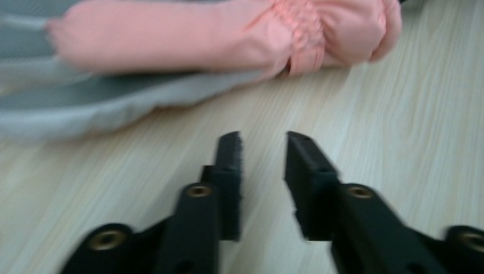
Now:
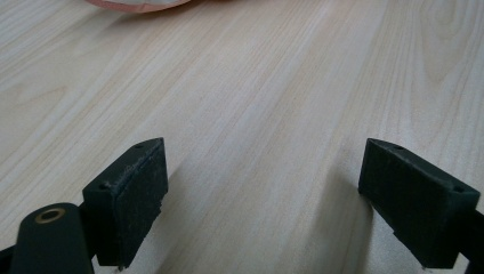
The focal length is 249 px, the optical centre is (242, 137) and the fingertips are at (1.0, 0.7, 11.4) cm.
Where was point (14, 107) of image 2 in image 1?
out of view
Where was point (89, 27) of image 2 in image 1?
[19, 148]
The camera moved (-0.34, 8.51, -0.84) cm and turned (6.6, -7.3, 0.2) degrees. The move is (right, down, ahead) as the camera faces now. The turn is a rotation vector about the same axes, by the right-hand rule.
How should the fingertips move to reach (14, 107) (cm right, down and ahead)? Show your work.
In image 1: out of view, so can't triangulate
Depth ≈ 12.3 cm
Right of the camera = (x − centre x) × depth ÷ focal length = (14 − 242) × 12.3 ÷ 249 = -11.3 cm
Down from the camera = (y − centre y) × depth ÷ focal length = (107 − 137) × 12.3 ÷ 249 = -1.5 cm
From the fingertips = (right, down, depth) − fingertips = (-11.3, -1.5, 12.3) − (1.0, 0.7, 11.4) = (-12.3, -2.2, 0.9) cm
Would closing now pinch that exact spot? no
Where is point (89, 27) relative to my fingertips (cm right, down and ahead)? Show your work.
In image 1: (19, 148)
Lens distortion: small
Without the rotation = (19, 148) rotated by (-6.6, 7.3, -0.2) degrees = (69, 175)
Parallax in y = 175 − 27 = 148 px
Pixels from centre = 175 − 137 = 38 px
Depth = (focal length × move down − pixels from centre × move ahead) ÷ parallax = (249 × 8.51 − 38 × (-0.84)) ÷ 148 = (2118.99 − (-31.92)) ÷ 148 = 2150.91 ÷ 148 = 14.5 cm
Right of the camera = (x − centre x) × depth ÷ focal length = (89 − 242) × 14.5 ÷ 249 = -8.9 cm
Down from the camera = (y − centre y) × depth ÷ focal length = (27 − 137) × 14.5 ÷ 249 = -6.4 cm
From the fingertips = (right, down, depth) − fingertips = (-8.9, -6.4, 14.5) − (1.0, 0.7, 11.4) = (-9.9, -7.1, 3.1) cm
Would closing now pinch that exact spot? no
